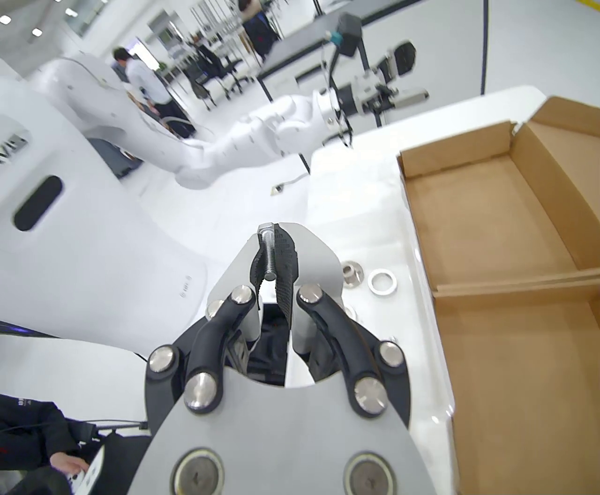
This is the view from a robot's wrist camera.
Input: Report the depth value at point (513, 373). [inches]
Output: 10.2 in
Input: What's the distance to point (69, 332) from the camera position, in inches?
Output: 10.9 in
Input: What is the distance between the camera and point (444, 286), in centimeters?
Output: 30.1 cm
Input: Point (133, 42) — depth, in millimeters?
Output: 3851 mm
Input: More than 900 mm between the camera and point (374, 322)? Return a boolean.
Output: False
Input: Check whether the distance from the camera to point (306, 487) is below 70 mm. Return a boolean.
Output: True
